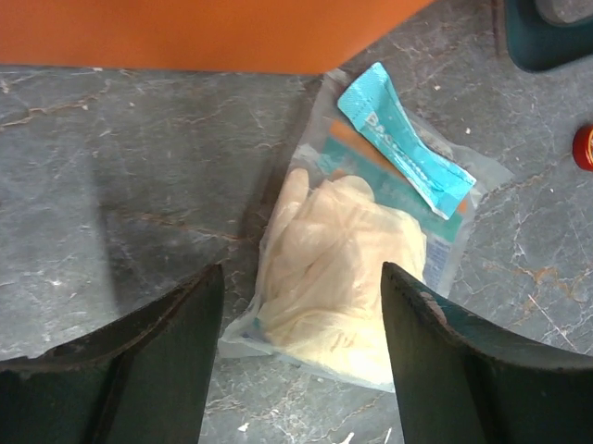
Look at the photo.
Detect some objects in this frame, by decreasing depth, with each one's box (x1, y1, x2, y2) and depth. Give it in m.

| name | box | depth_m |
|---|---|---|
| light blue packet | [337, 63, 476, 219] | 0.163 |
| clear plastic bag | [219, 70, 512, 391] | 0.160 |

